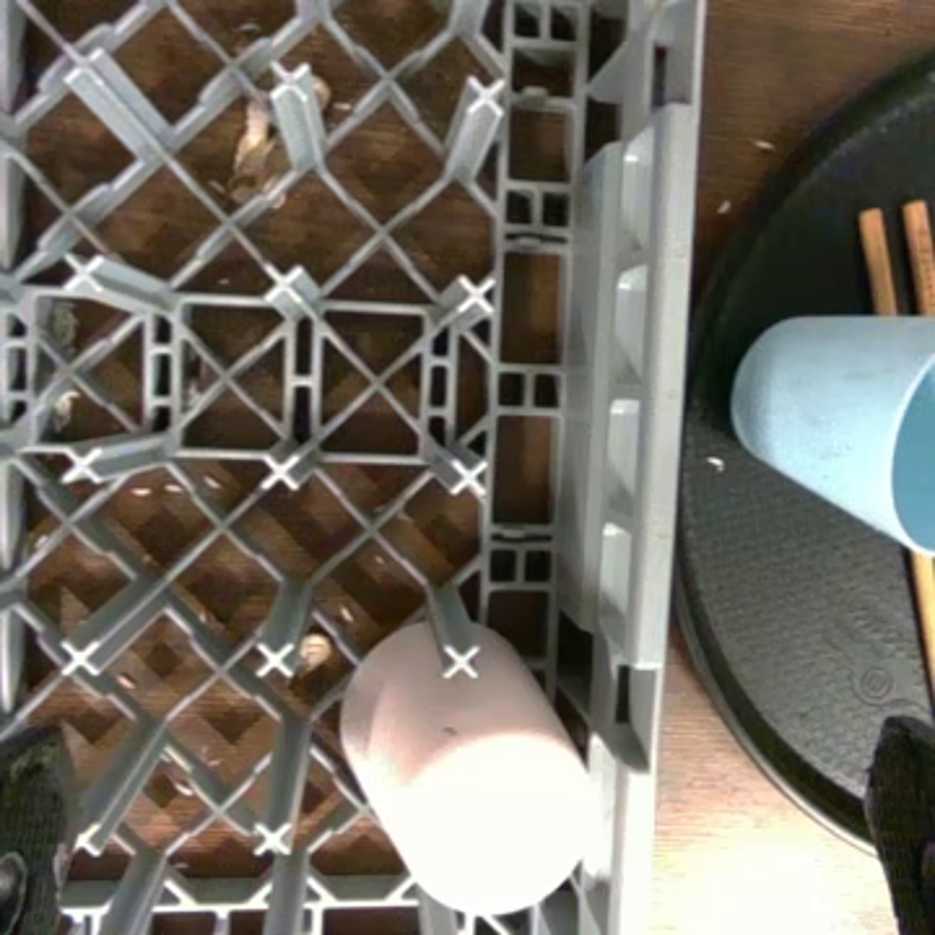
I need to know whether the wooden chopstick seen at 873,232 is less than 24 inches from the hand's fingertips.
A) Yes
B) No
A
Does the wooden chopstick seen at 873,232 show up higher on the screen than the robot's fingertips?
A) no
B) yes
B
